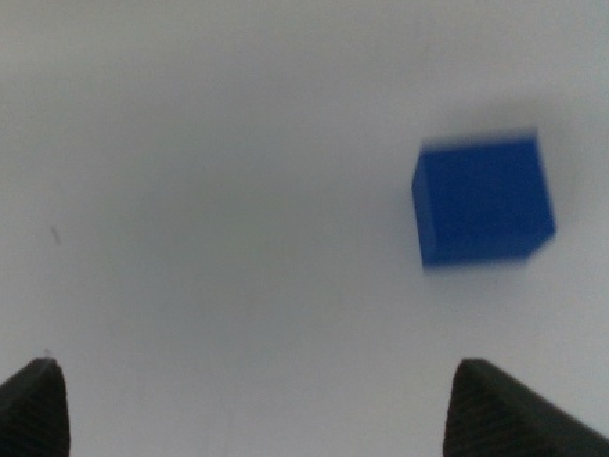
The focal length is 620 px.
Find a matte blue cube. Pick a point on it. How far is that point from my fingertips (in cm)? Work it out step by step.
Where the fingertips would meet: at (252, 412), depth ≈ 11.9 cm
Matte blue cube: at (482, 201), depth ≈ 28.2 cm
Forward = object depth − fingertip depth = 28.2 − 11.9 = 16.3 cm
Right of the fingertips ≈ 11.3 cm
Down from the fingertips ≈ -5.1 cm
Total distance = √(forward² + right² + down²) = √(16.3² + 11.3² + (-5.1)²) = 20.5 cm
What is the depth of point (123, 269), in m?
0.354
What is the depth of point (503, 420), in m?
0.096
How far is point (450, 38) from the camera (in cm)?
35.8
